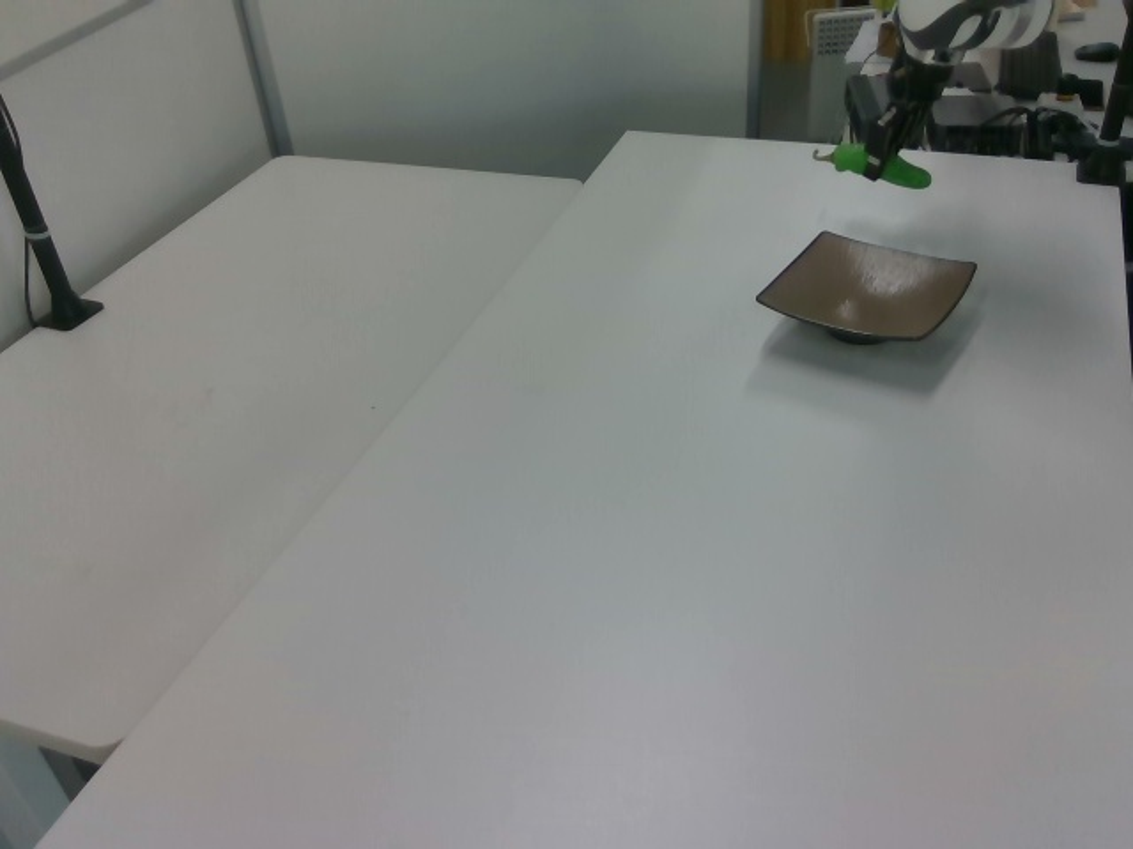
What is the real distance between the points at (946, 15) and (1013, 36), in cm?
10.9
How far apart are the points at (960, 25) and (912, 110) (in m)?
0.241
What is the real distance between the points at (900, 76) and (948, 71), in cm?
5.9
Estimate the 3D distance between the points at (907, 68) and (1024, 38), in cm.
16.2
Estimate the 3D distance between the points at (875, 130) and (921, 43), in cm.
18.7
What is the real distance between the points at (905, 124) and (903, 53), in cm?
9.0
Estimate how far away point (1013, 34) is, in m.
1.240
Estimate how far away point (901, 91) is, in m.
1.399
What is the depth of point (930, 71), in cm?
137.2
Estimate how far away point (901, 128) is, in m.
1.439
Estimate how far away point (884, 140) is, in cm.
142.3
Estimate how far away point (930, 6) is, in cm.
120.1
